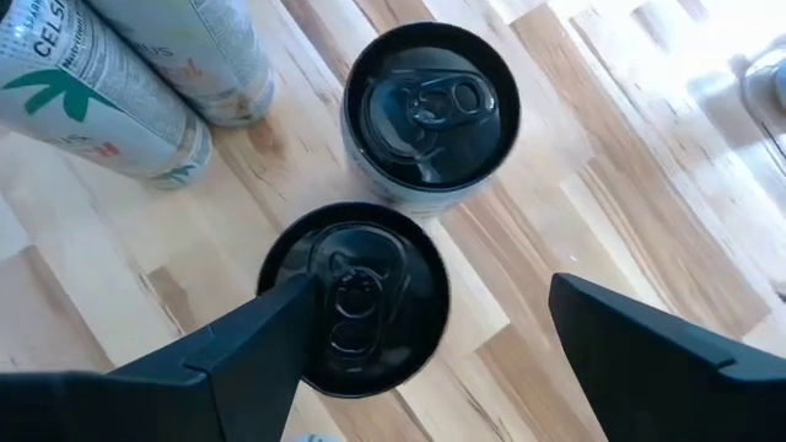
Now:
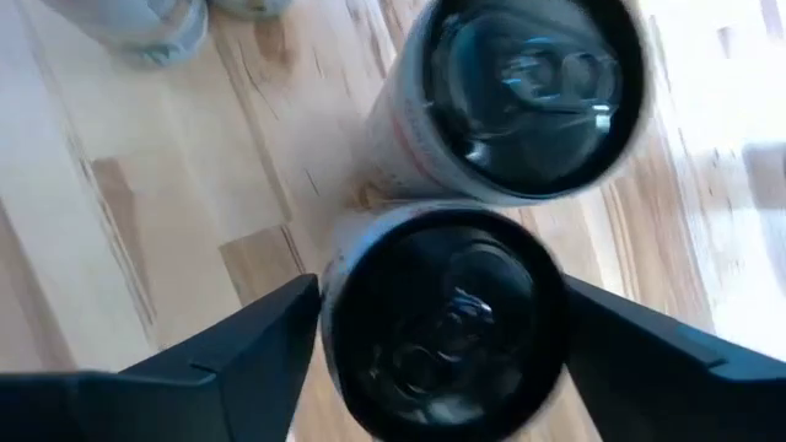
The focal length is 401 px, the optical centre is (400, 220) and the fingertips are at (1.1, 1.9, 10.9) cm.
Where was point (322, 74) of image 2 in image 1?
[309, 150]
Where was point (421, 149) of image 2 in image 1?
[375, 178]
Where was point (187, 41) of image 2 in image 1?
[199, 158]
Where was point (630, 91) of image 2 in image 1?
[506, 94]
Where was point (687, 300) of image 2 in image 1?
[697, 248]
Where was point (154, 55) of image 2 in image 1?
[177, 177]
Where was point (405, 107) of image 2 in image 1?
[351, 157]
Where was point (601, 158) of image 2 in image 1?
[501, 145]
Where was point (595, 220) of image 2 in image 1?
[581, 202]
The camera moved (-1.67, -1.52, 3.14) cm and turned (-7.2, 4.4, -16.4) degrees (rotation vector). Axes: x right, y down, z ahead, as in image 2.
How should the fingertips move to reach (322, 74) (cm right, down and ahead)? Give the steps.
Match in image 1: (309, 150)
Lens distortion: small
With the camera's turn undone = (309, 150) rotated by (7.2, -4.4, 16.4) degrees = (305, 66)
Shift in x = 305 - 322 = -17 px
Pixels from centre = 305 - 400 = -95 px
Depth = (focal length × move right - pixels from centre × move ahead) / shift = (401 × (-1.67) - (-95) × 3.14) / (-17) = (-669.67 - (-298.3)) / (-17) = -371.37 / (-17) = 21.8 cm
Right of the camera = (x - centre x) × depth / focal length = (322 - 400) × 21.8 / 401 = -4.2 cm
Down from the camera = (y - centre y) × depth / focal length = (74 - 220) × 21.8 / 401 = -7.9 cm
Offset = (right, down, depth) - fingertips = (-4.2, -7.9, 21.8) - (1.1, 1.9, 10.9) = (-5.3, -9.8, 10.9) cm
Would the fingertips close on that exact spot? no
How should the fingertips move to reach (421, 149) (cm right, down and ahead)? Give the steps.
Match in image 1: (375, 178)
Lens distortion: small
With the camera's turn undone = (375, 178) rotated by (7.2, -4.4, 16.4) degrees = (364, 116)
Shift in x = 364 - 421 = -57 px
Pixels from centre = 364 - 400 = -36 px
Depth = (focal length × move right - pixels from centre × move ahead) / shift = (401 × (-1.67) - (-36) × 3.14) / (-57) = (-669.67 - (-113.04)) / (-57) = -556.63 / (-57) = 9.8 cm
Right of the camera = (x - centre x) × depth / focal length = (421 - 400) × 9.8 / 401 = 0.5 cm
Down from the camera = (y - centre y) × depth / focal length = (149 - 220) × 9.8 / 401 = -1.7 cm
Offset = (right, down, depth) - fingertips = (0.5, -1.7, 9.8) - (1.1, 1.9, 10.9) = (-0.6, -3.6, -1.1) cm
Would the fingertips close on that exact spot? no
